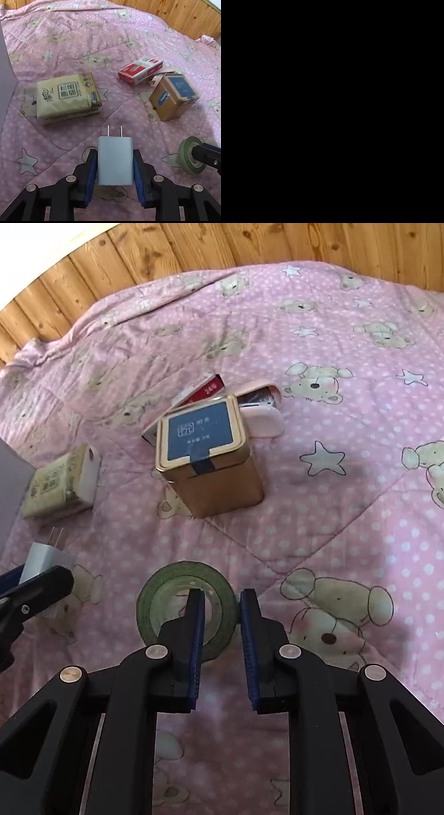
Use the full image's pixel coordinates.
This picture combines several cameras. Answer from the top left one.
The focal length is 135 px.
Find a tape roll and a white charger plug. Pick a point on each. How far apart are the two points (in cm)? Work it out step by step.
Tape roll: pixel (187, 156), depth: about 13.3 cm
White charger plug: pixel (115, 162), depth: about 10.6 cm
Difference across the image: about 8.3 cm
Depth difference = 13.3 - 10.6 = 2.7 cm
Total distance = sqrt(difference across the image^2 + depth difference^2) = sqrt(8.3^2 + 2.7^2) = 8.7 cm
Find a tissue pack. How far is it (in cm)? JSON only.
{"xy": [67, 98], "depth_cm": 14.1}
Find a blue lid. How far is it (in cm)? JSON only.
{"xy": [181, 87], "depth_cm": 16.2}
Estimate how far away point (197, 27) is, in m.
0.421
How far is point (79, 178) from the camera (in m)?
0.081
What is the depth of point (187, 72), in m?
0.280
